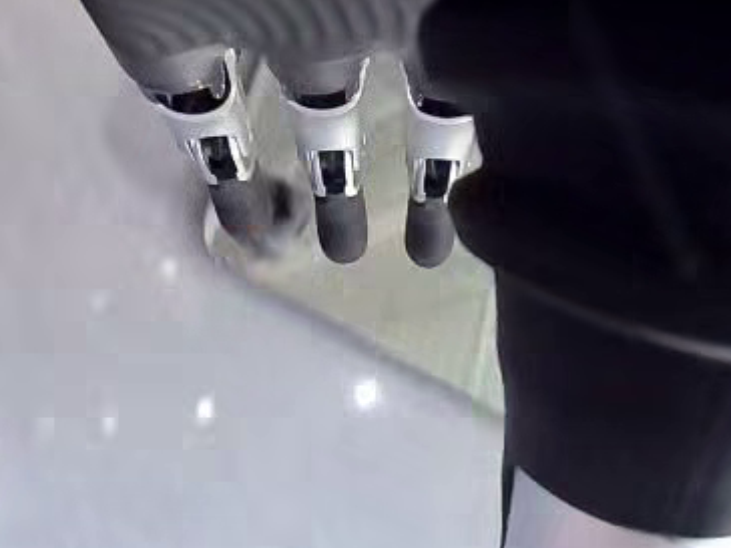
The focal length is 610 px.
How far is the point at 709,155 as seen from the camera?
46 millimetres

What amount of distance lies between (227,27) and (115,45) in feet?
0.100

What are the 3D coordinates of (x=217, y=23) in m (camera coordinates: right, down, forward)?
(-0.021, -0.036, 0.097)

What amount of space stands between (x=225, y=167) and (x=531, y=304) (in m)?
0.126

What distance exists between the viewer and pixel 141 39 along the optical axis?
0.358 ft

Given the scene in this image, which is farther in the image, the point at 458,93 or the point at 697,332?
the point at 458,93

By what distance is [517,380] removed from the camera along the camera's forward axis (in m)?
0.067

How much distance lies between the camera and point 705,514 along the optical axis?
54 mm

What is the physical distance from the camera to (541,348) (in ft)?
0.192

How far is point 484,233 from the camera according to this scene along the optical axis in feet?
0.210

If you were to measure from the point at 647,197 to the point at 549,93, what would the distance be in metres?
0.014

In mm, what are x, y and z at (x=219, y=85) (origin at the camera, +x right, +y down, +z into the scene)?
(-28, -37, 131)

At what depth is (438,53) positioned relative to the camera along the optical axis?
0.066m

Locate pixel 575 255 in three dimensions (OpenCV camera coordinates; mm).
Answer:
(19, -2, 52)

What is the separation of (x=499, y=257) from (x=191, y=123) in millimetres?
104

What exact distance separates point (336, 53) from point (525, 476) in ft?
0.204

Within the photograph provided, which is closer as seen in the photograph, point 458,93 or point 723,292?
point 723,292

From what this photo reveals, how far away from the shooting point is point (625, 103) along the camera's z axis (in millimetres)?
49

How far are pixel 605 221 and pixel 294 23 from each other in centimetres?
5.5

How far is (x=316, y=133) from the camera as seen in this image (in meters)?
0.153
